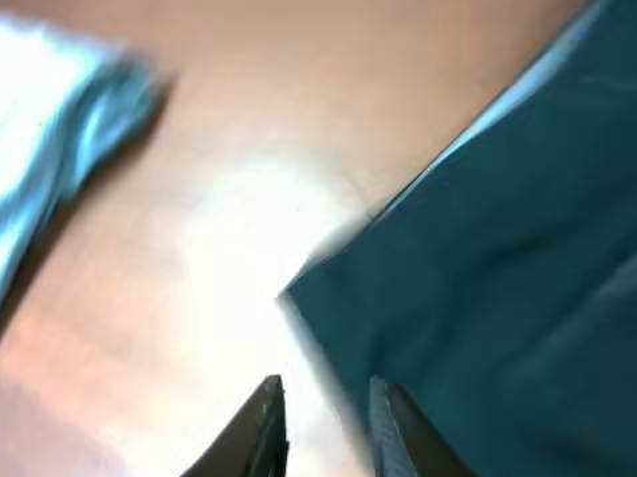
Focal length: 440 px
**Question:** I want the one farther from the camera, the spot at (299, 422) or the spot at (280, 73). Format: JSON
**Answer:** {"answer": "spot at (280, 73)"}

**Question:** What's the camera's distance to the spot at (74, 390), in mm? Format: JSON
**Answer:** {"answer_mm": 252}

**Question:** depth from camera for the spot at (232, 412)
(in mm) Format: JSON
**Answer:** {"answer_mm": 213}

**Question:** What distance separates the spot at (488, 383) from the camera, in mm? Format: JSON
**Answer:** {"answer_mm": 175}

**Question:** Judging from the image, how far is the spot at (224, 90) from the spot at (74, 390), in mm? Format: JSON
**Answer:** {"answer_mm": 200}

